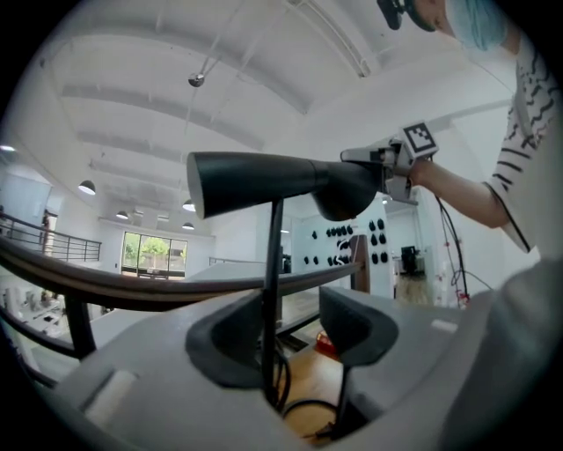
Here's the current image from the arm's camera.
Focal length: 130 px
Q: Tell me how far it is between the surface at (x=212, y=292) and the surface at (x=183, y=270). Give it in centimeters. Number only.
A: 709.3
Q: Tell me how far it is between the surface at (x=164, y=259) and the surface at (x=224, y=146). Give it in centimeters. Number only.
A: 567.4
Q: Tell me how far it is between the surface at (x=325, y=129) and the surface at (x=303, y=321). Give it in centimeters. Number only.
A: 245.1
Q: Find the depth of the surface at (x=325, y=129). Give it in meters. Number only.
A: 1.863
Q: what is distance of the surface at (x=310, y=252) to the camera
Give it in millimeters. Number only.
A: 4226
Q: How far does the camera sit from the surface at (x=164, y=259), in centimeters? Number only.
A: 471.2
